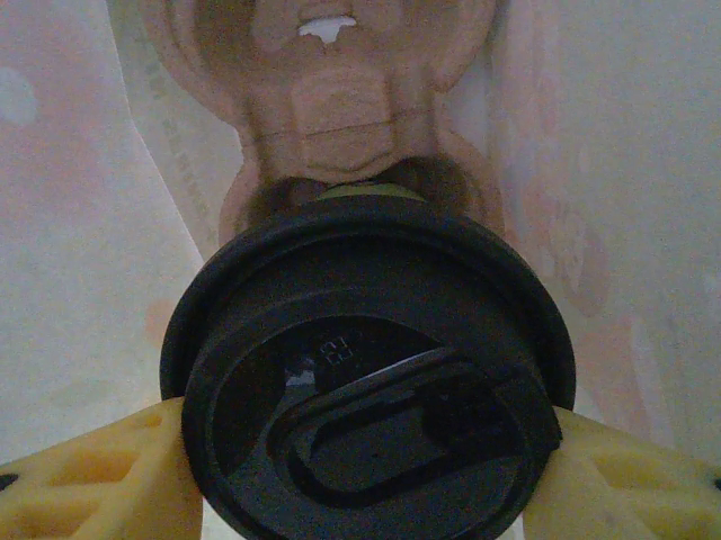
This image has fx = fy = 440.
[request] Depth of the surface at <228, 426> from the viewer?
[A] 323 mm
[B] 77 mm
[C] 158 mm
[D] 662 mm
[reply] B
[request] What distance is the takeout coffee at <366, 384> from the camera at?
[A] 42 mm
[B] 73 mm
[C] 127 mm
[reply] B
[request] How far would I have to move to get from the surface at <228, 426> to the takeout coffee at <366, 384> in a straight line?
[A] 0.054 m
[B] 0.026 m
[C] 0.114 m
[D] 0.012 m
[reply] B
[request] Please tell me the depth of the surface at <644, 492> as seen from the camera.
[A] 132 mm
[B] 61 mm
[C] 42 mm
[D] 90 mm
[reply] B
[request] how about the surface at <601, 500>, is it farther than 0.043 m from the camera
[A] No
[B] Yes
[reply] B
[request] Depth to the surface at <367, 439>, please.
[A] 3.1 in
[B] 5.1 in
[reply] A
